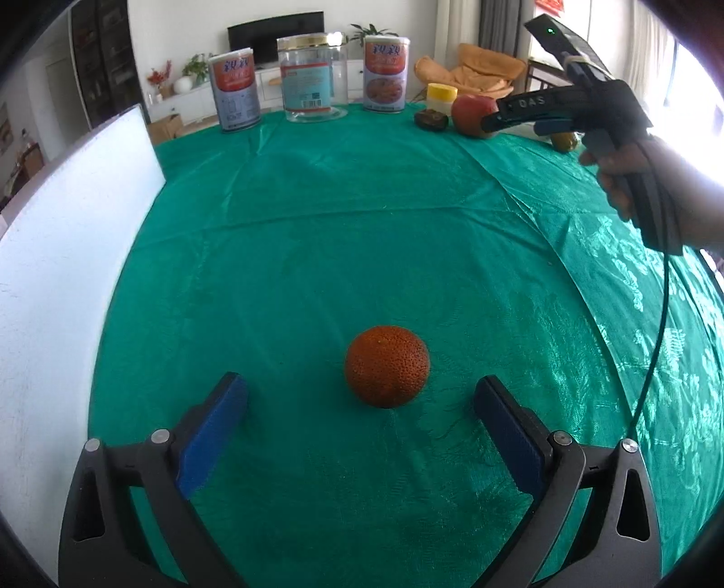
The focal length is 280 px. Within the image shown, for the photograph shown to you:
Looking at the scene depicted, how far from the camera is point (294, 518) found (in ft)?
0.263

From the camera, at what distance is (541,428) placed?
0.068 m

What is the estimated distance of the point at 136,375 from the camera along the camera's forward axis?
11.1 cm

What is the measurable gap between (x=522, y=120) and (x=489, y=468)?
0.779 ft

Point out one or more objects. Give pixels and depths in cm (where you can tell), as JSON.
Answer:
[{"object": "orange", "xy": [387, 367], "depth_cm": 9.3}, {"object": "white board", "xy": [68, 249]}, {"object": "green tablecloth", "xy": [317, 226], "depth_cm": 17.5}, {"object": "apple", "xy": [473, 113], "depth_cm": 25.9}]

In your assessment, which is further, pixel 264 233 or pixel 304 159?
pixel 304 159

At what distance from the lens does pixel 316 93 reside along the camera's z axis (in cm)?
27.7

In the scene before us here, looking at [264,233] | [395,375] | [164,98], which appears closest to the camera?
[395,375]

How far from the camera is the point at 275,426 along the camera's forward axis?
10.3 centimetres

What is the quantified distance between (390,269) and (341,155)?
152mm

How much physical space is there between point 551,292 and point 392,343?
0.119 meters

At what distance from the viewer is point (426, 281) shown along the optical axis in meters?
0.148

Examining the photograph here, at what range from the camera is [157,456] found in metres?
0.053

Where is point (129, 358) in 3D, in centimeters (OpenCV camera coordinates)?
(-13.0, 3.4, 11.6)

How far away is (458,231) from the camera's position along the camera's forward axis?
17.3cm

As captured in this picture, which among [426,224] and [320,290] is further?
[426,224]

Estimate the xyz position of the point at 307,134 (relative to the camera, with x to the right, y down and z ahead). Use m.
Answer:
(-0.058, -0.191, 0.279)

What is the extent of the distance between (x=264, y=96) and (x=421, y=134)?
2.470m
